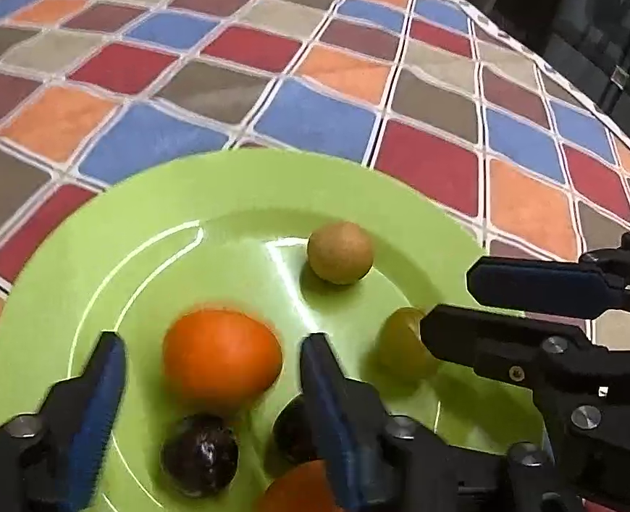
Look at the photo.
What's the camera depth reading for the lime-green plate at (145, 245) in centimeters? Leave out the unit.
18.0
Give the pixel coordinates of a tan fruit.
(339, 253)
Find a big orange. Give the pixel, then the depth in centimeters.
(221, 365), 11.6 centimeters
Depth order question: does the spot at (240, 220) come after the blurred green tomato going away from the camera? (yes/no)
Yes
